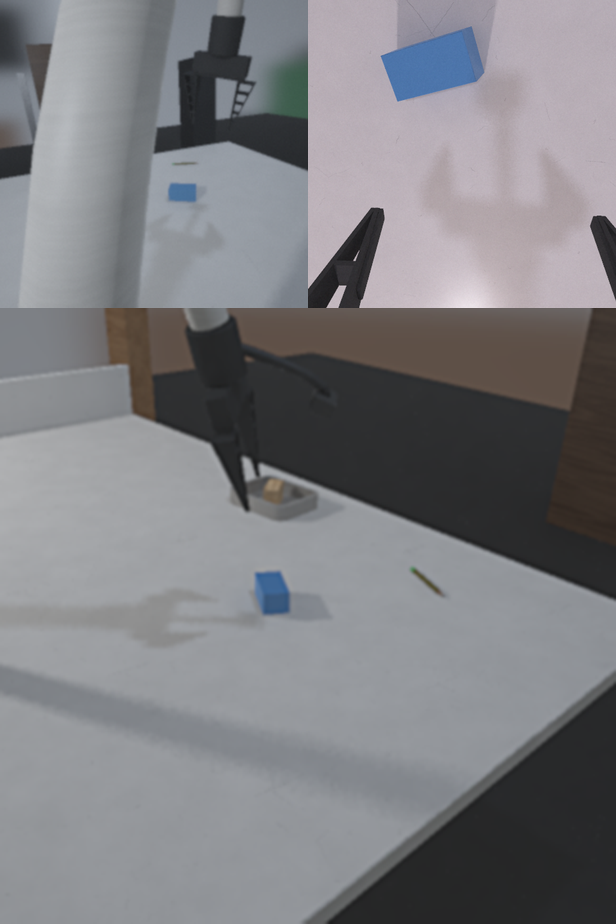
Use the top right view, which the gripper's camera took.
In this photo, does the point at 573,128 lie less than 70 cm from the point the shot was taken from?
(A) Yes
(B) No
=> A
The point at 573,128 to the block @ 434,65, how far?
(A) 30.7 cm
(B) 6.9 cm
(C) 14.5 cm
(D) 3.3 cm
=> C
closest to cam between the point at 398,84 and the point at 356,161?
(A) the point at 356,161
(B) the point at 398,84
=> B
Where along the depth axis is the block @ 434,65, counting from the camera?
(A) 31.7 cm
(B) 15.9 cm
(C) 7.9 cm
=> A
